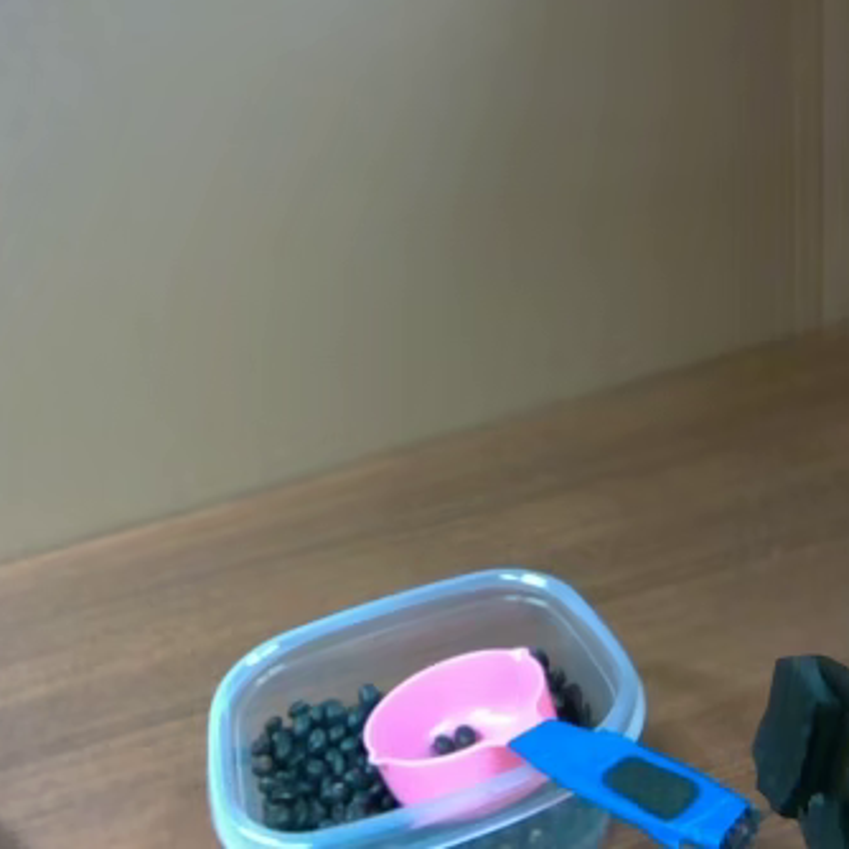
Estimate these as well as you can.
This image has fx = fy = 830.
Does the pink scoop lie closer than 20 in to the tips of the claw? Yes
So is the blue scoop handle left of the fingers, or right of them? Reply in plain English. Right, that's it.
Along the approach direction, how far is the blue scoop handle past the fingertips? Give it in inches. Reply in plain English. Looks like 3.2 in.
